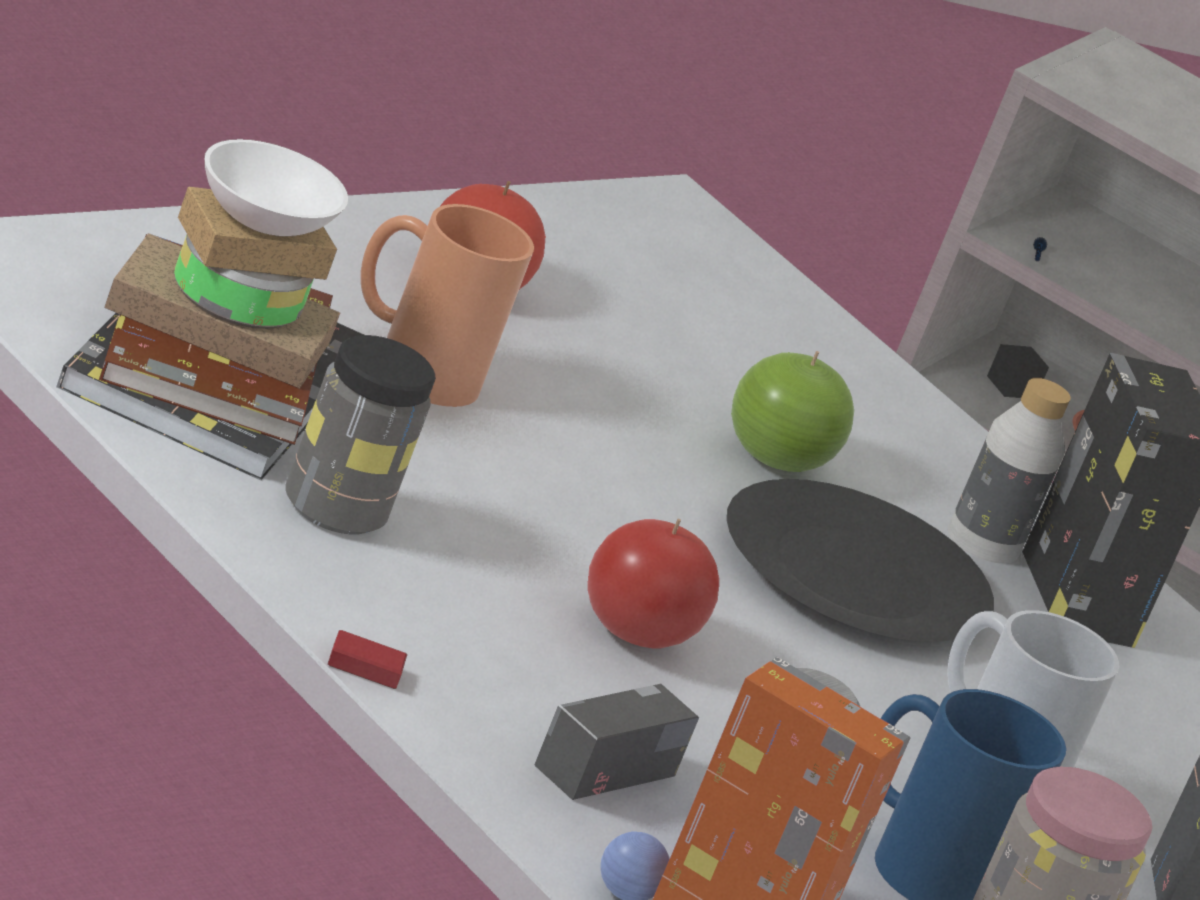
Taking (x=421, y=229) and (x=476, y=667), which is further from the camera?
(x=421, y=229)

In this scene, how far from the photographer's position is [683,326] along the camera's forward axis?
11.817ft

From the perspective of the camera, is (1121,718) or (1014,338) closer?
(1121,718)

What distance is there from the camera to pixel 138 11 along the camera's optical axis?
5757 millimetres

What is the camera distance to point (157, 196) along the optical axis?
5.384 m

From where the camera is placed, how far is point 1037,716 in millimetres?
3058

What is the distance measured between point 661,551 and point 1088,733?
28.5cm

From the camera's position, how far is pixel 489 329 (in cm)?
336.1

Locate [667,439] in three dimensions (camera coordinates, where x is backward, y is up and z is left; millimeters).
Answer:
(-3447, 7, -45)

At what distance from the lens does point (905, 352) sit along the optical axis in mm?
4485

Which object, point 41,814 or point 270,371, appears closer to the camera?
point 270,371

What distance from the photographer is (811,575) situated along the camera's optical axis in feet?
10.967

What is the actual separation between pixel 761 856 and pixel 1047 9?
3.881 metres

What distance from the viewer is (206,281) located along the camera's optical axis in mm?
3248

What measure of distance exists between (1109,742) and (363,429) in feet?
1.731

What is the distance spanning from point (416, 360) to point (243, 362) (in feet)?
0.465

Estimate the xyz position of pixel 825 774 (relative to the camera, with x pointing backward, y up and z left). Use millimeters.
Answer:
(-2842, -178, -124)

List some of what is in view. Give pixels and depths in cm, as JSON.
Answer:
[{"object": "box", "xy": [181, 319], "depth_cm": 326.1}]
